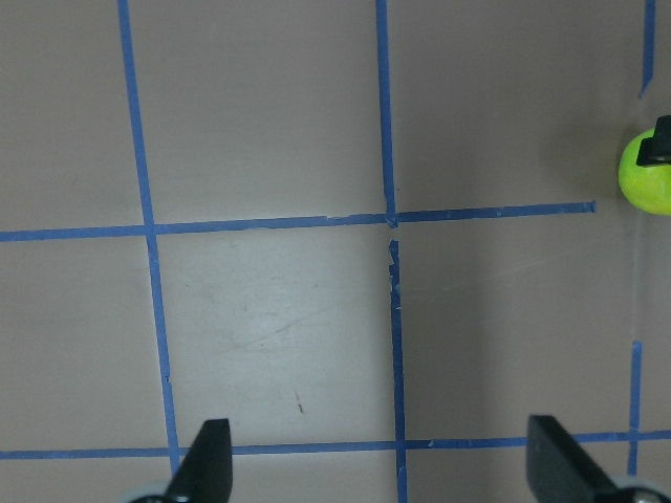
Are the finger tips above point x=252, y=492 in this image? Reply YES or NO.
YES.
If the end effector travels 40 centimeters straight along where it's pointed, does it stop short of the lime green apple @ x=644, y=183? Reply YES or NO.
NO
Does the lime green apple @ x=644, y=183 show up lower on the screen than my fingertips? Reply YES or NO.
NO.
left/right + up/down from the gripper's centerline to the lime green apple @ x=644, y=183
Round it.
Go 25 centimeters right and 9 centimeters up.
